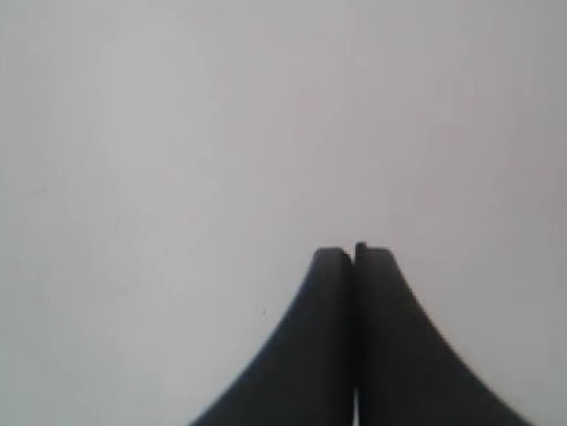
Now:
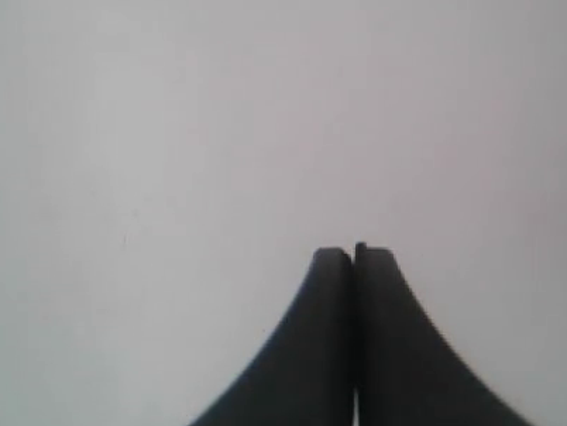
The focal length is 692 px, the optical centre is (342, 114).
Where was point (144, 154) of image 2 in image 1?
[143, 139]
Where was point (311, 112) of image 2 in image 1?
[315, 95]
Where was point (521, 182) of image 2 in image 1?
[536, 167]
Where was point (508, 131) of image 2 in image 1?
[524, 115]
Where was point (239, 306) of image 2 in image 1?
[244, 292]
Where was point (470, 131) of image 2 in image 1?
[483, 115]
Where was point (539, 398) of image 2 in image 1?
[550, 382]
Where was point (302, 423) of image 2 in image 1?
on the gripper
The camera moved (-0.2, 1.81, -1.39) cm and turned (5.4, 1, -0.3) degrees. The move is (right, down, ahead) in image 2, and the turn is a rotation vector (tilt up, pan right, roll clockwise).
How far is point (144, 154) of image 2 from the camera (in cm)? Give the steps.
Match in image 1: (143, 139)
Lens distortion: small
Without the rotation = (143, 139) rotated by (-5.4, -1, 0.3) degrees = (128, 204)
Shift in y = 204 - 154 = 50 px
Pixels from centre = 204 - 114 = 90 px
Depth = (focal length × move down - pixels from centre × move ahead) / shift = (692 × 1.81 - 90 × (-1.39)) / 50 = (1252.52 - (-125.1)) / 50 = 1377.62 / 50 = 27.6 cm
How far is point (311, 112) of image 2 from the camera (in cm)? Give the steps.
Match in image 1: (315, 95)
Lens distortion: small
Without the rotation = (315, 95) rotated by (-5.4, -1, 0.3) degrees = (303, 160)
Shift in y = 160 - 112 = 48 px
Pixels from centre = 160 - 114 = 46 px
Depth = (focal length × move down - pixels from centre × move ahead) / shift = (692 × 1.81 - 46 × (-1.39)) / 48 = (1252.52 - (-63.94)) / 48 = 1316.46 / 48 = 27.4 cm
